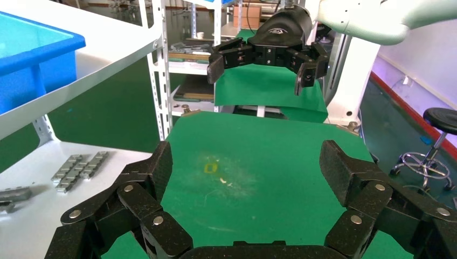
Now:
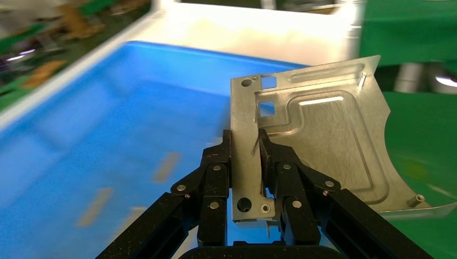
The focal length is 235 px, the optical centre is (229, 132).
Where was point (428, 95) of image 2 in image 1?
[243, 118]
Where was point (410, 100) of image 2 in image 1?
[230, 120]
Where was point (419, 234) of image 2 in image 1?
[194, 216]
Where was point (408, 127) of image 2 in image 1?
[221, 137]
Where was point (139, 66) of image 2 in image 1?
out of view
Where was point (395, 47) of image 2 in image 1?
[245, 91]
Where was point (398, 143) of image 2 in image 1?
[208, 149]
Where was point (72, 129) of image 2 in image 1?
out of view
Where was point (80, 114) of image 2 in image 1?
out of view
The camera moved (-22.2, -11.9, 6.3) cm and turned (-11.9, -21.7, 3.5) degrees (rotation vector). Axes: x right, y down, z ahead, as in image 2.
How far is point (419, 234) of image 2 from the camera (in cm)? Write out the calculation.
Match in image 1: (194, 216)
Lens distortion: small
Without the rotation = (194, 216) rotated by (11.9, 21.7, -3.5) degrees = (288, 164)
Shift in x = 288 − 419 = -131 px
Pixels from centre = 288 − 229 = 59 px
Depth = (focal length × move right − pixels from centre × move ahead) ÷ shift = (235 × (-22.2) − 59 × 6.3) ÷ (-131) = (-5217 − 371.7) ÷ (-131) = -5588.7 ÷ (-131) = 42.7 cm
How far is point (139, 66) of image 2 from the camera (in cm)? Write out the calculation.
Match in image 1: out of view, so can't triangulate
Depth by eye ≈ 54.1 cm
